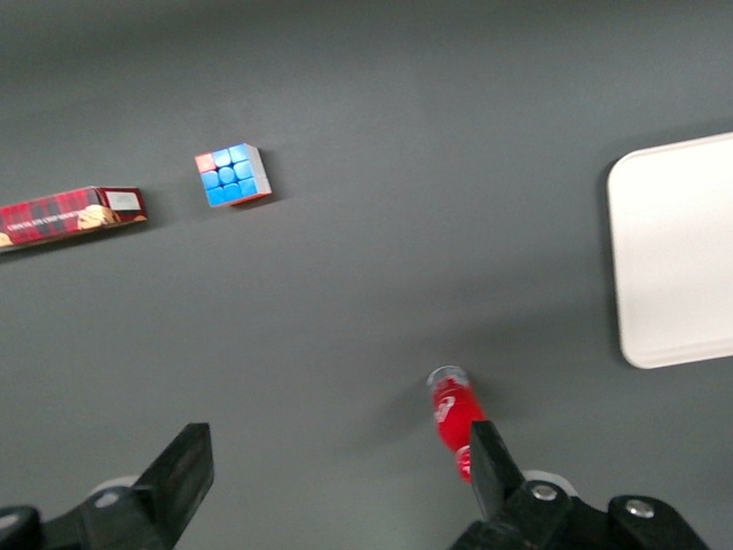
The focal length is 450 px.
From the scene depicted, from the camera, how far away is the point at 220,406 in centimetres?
58.5

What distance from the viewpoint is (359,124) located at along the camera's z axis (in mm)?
514

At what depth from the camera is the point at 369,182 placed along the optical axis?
0.53m

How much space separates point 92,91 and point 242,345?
348 mm

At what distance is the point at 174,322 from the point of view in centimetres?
56.5

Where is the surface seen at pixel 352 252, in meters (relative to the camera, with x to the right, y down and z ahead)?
(-0.022, -0.035, 0.542)

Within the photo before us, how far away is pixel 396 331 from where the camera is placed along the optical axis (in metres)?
0.56

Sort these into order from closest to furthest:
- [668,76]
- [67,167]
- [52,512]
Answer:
1. [668,76]
2. [67,167]
3. [52,512]

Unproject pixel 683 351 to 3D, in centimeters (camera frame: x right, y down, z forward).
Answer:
(39.2, 8.8, 55.2)

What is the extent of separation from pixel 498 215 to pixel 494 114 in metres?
0.12

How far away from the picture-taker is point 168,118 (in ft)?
1.70

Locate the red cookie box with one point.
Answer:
(69,215)

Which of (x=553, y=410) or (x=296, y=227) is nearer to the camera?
(x=296, y=227)

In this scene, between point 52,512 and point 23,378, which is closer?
point 23,378

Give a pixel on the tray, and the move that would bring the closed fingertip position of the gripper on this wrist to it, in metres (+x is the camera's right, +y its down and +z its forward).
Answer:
(675, 253), offset (0.379, -0.085, 0.367)

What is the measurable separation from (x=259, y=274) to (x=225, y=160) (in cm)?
14.5

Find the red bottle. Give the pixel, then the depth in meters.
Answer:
(454, 411), 0.467 meters

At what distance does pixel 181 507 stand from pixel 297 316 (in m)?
0.43

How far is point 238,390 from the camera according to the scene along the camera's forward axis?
580 millimetres

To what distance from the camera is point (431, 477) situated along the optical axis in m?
0.60
